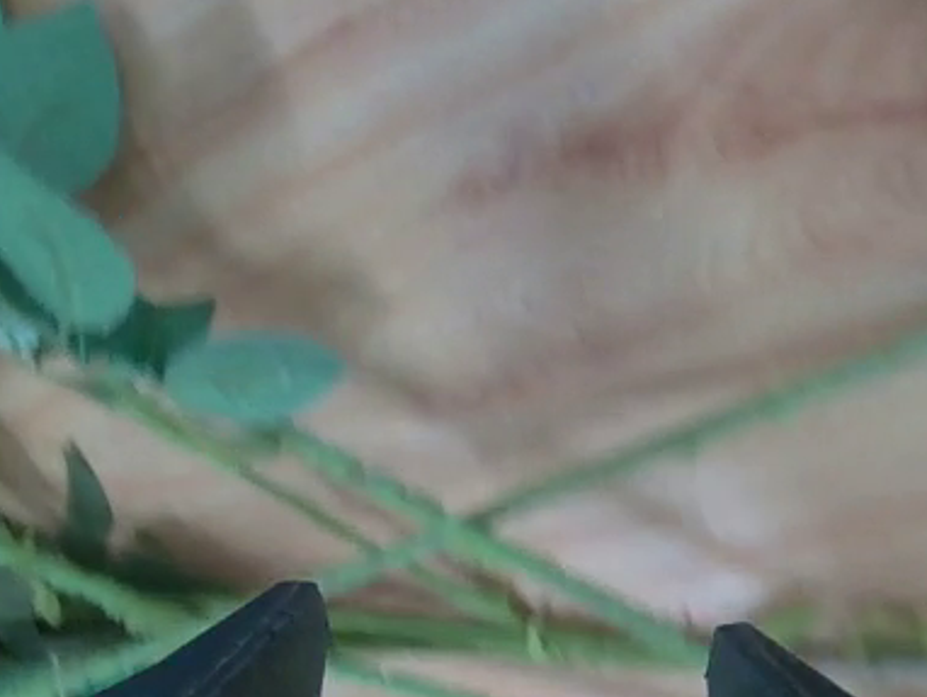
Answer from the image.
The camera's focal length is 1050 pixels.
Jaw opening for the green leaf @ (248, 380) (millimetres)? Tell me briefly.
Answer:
The green leaf @ (248, 380) is approximately 19 millimetres in width.
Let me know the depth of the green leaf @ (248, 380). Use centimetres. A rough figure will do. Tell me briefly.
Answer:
In camera coordinates, the green leaf @ (248, 380) has a depth of 21 centimetres.
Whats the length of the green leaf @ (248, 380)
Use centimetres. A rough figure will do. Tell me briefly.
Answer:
Lengthwise, the green leaf @ (248, 380) comes in at around 4 centimetres.
